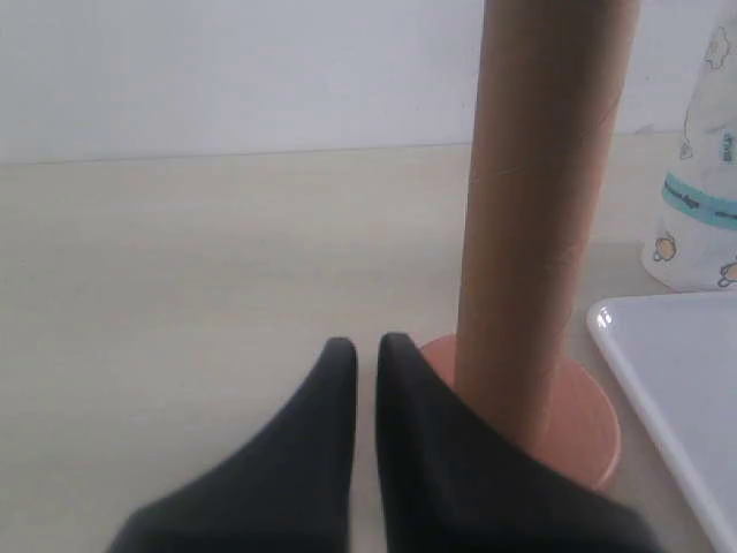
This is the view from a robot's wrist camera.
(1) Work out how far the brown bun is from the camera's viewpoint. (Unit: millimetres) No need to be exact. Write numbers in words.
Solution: brown bun not visible
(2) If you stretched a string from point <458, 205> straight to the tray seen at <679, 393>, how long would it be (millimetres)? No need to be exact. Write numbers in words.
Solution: two hundred sixty-nine millimetres
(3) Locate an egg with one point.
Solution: not found
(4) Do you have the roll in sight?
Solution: yes
